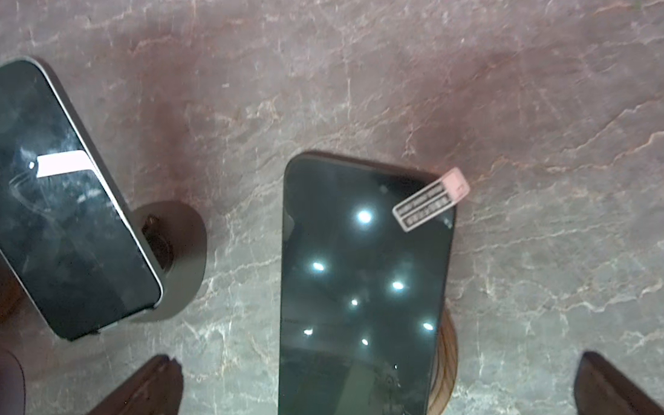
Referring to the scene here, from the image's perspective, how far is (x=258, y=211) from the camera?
0.32m

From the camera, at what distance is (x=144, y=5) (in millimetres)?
383

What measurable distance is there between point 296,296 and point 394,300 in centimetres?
4.5

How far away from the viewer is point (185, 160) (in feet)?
1.11

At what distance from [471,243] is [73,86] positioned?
1.211 feet

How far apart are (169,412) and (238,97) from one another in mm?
266

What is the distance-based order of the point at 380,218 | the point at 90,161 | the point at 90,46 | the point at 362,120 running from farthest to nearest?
the point at 90,46, the point at 362,120, the point at 90,161, the point at 380,218

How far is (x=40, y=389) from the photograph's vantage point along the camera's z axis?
333mm

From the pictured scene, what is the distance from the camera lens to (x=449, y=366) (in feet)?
0.84

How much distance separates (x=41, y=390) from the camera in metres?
0.33

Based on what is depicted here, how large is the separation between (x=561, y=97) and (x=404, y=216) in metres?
0.19

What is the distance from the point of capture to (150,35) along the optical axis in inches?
14.72

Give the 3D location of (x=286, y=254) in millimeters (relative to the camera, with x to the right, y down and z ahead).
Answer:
(-19, 18, 183)

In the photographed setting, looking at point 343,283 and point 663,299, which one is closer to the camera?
point 343,283

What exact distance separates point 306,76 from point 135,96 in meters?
0.15

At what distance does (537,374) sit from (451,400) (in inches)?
2.10

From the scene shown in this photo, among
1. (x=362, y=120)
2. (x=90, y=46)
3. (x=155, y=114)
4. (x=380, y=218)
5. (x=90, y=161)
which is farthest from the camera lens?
(x=90, y=46)

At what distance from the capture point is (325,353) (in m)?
0.20

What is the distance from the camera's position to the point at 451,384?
256 millimetres

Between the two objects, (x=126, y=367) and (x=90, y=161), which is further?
(x=126, y=367)

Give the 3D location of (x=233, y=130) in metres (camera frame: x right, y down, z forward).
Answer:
(-0.078, -0.060, 0.333)

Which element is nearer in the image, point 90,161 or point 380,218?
point 380,218

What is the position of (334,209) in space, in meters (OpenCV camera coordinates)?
(0.002, 0.000, 0.166)
